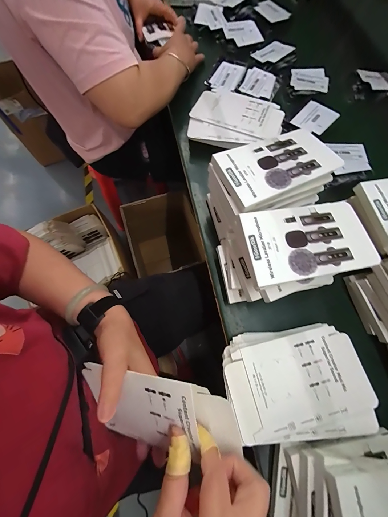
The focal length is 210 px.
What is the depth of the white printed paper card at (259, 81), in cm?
51.1
